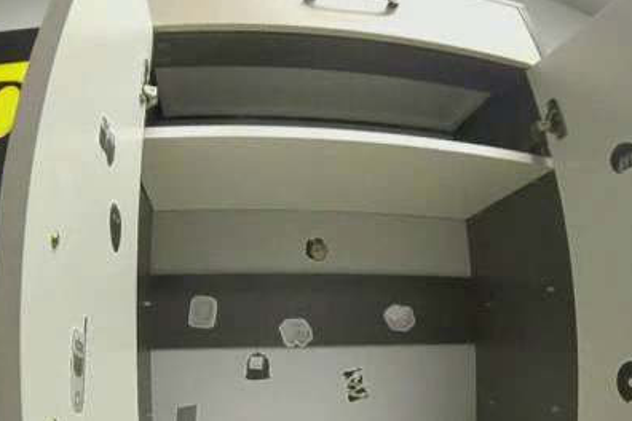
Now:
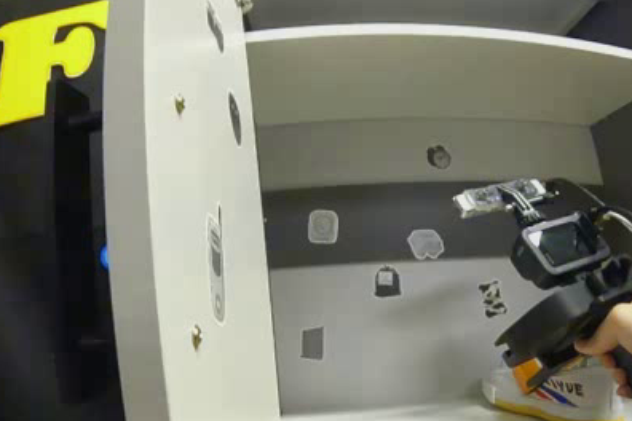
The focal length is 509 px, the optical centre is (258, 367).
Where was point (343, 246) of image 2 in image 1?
[220, 331]
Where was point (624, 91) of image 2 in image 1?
[498, 187]
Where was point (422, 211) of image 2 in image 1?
[296, 300]
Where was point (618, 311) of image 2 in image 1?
moved
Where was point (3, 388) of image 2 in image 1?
out of view
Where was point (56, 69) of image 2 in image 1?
out of view
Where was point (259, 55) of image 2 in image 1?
[157, 151]
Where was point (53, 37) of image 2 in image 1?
out of view
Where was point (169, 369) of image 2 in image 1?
out of view
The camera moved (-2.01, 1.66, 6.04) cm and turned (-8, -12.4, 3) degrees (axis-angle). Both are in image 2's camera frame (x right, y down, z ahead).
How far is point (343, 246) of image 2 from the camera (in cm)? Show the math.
In image 1: (220, 331)
Lens distortion: too large to triangulate
Estimated depth ≈ 64.1 cm
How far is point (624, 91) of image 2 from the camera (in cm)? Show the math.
In image 1: (498, 187)
Lens distortion: too large to triangulate
Estimated depth ≈ 40.9 cm
